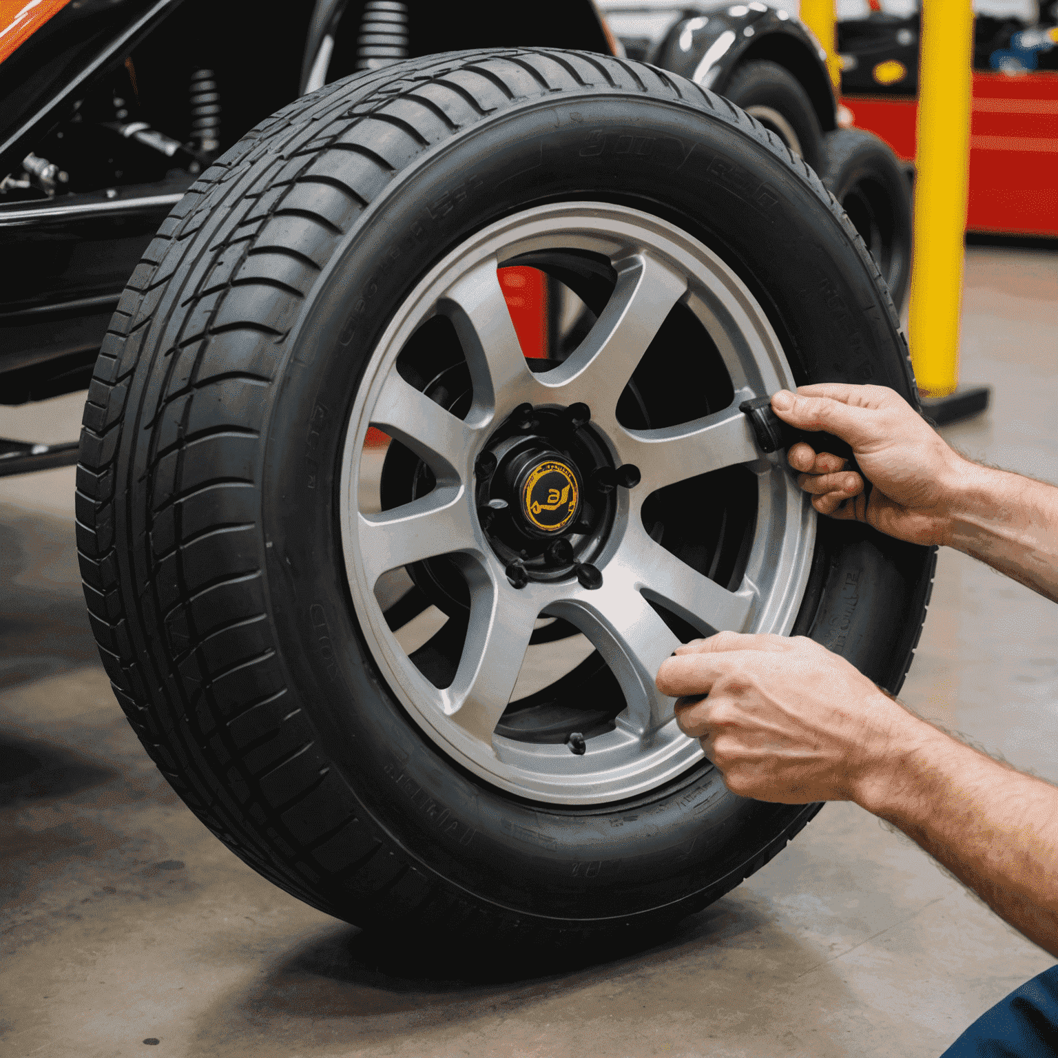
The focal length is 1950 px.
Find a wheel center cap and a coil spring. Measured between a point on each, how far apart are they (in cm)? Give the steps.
Wheel center cap: at (549, 495), depth: about 149.5 cm
Coil spring: at (205, 111), depth: about 225.5 cm
Offset across the image: about 59.9 cm
Depth offset = 225.5 - 149.5 = 76.0 cm
Straight-line distance = sqrt(offset across the image^2 + depth offset^2) = sqrt(59.9^2 + 76.0^2) = 96.8 cm
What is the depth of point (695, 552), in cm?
166.8
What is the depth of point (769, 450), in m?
1.561
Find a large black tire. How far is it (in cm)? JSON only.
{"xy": [274, 456], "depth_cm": 133.1}
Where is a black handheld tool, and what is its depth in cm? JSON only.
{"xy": [789, 434], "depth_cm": 157.7}
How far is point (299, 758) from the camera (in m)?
1.346
